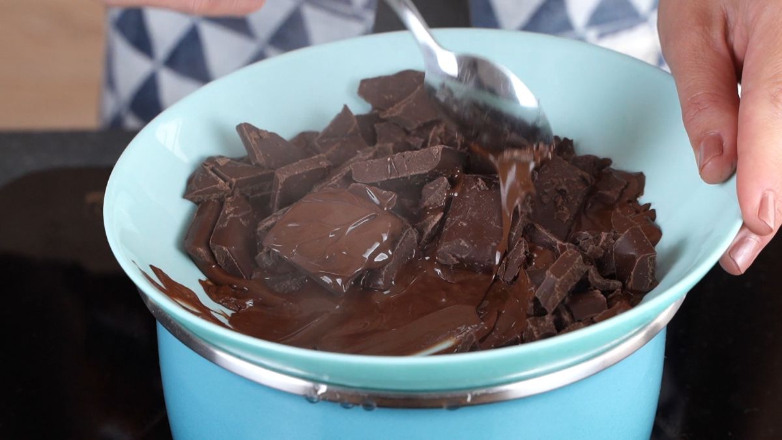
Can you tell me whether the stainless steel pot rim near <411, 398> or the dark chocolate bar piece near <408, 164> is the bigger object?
The stainless steel pot rim comes out bigger.
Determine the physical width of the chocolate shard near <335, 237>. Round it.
I'd say 2 in.
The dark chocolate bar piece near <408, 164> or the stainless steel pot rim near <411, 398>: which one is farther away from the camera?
It's the dark chocolate bar piece.
